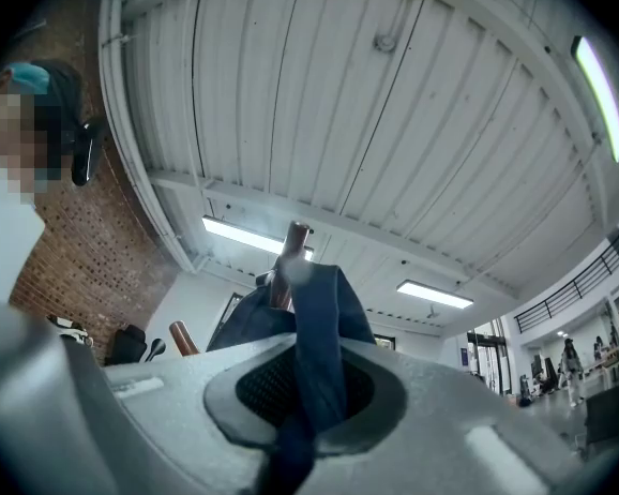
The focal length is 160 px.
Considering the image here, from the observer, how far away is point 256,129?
3.561ft

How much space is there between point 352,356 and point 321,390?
27mm

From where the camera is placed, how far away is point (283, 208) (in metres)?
1.40

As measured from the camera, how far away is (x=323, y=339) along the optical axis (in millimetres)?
90

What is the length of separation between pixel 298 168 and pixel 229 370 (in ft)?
4.62

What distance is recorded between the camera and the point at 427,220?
1.27 metres

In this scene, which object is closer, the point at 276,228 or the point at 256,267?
the point at 276,228

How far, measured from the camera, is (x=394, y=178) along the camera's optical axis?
3.677 feet

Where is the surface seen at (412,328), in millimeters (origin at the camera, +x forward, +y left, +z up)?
(2698, -2089, -1621)

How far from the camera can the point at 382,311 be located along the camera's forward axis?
8.883ft

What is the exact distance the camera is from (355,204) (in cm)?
138.0

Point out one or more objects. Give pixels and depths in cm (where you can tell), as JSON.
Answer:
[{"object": "peg", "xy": [286, 256]}, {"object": "cap", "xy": [321, 341], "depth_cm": 8.9}]

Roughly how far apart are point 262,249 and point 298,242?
1.49m

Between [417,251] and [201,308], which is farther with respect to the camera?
[201,308]

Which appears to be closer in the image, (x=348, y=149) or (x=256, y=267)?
(x=348, y=149)

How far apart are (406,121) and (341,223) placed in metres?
0.93

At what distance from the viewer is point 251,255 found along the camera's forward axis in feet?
7.78

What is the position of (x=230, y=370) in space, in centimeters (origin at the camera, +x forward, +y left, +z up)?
(6.4, 4.0, -6.1)
